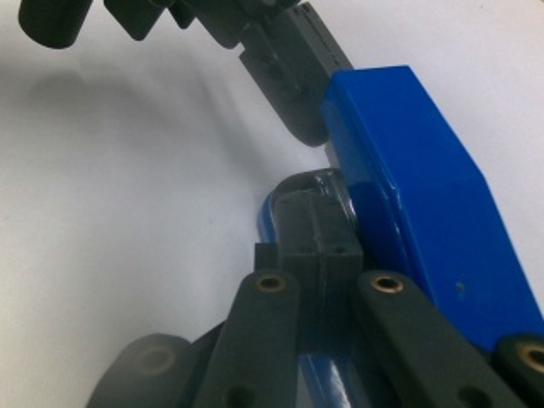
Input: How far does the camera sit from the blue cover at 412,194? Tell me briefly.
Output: Somewhere near 2.8 in.
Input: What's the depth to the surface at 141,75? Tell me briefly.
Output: Depth: 7.5 in.
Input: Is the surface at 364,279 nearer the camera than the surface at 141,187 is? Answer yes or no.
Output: Yes
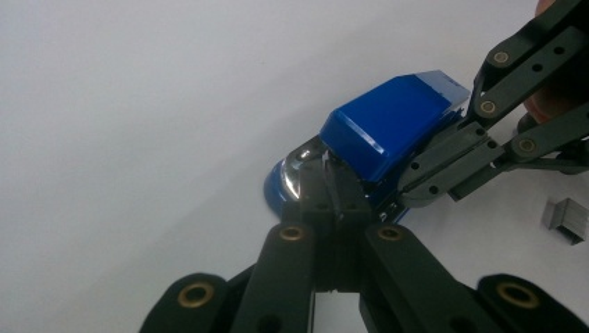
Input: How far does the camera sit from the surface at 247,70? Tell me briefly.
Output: Somewhere near 7.6 in.
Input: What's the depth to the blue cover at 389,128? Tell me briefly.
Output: Depth: 3.5 in.
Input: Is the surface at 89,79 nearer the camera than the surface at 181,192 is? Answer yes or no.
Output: No
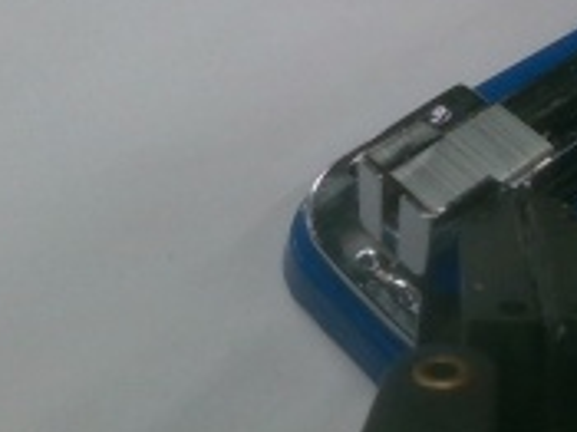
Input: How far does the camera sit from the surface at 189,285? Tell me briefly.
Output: Somewhere near 5.5 in.
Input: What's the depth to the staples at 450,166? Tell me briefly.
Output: Depth: 3.5 in.
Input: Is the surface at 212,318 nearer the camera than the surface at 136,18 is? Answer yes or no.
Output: Yes
